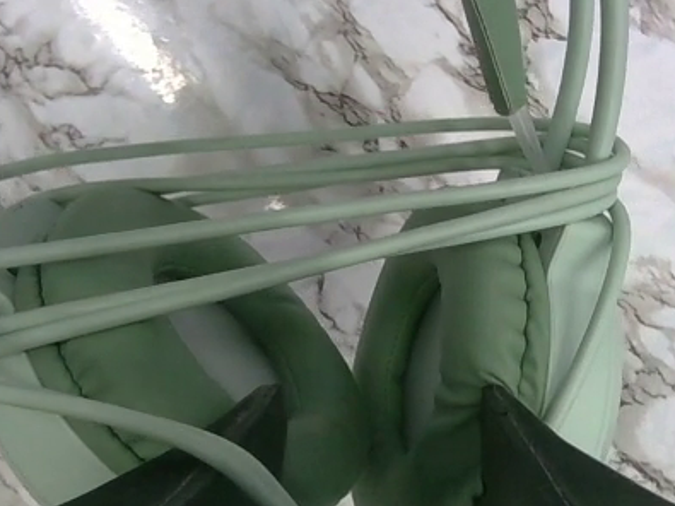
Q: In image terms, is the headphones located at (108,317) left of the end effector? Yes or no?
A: Yes
